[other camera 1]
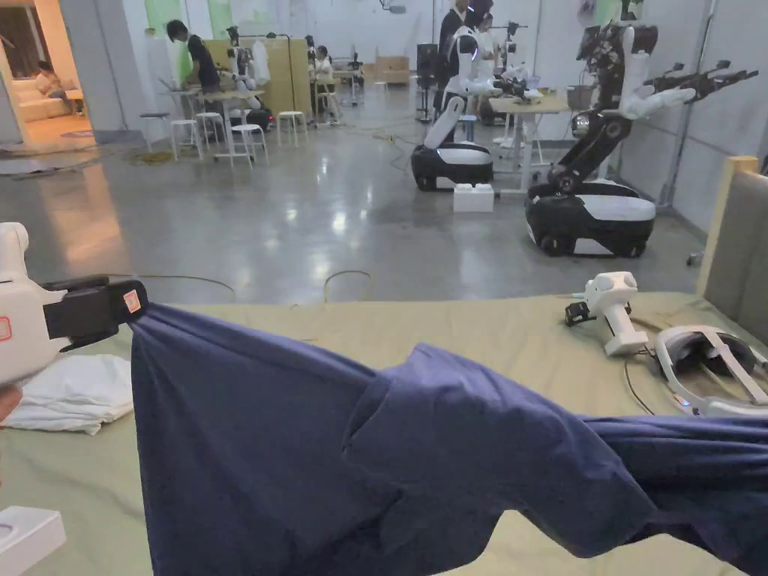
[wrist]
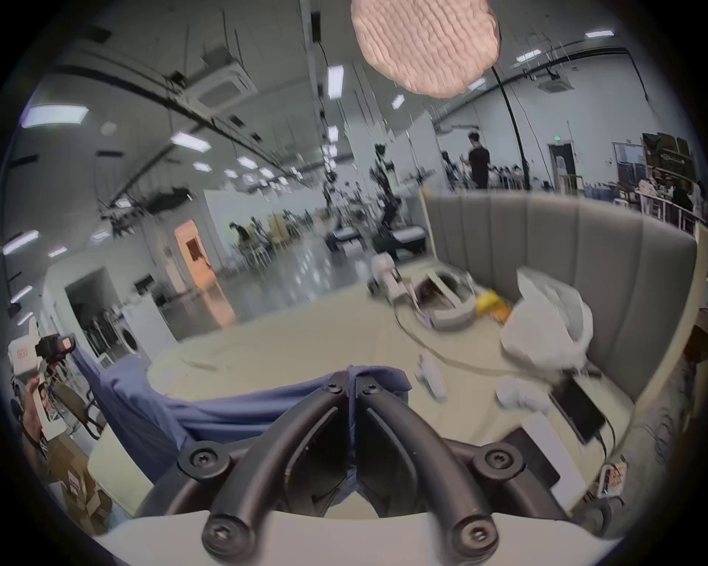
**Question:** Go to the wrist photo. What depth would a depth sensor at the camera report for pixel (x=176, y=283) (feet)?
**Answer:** 19.0 ft

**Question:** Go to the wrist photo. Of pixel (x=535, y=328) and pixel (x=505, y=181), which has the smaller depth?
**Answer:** Pixel (x=535, y=328)

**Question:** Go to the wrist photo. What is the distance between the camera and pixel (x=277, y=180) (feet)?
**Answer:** 21.7 ft

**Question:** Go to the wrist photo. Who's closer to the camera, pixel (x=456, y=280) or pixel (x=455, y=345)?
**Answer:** Pixel (x=455, y=345)

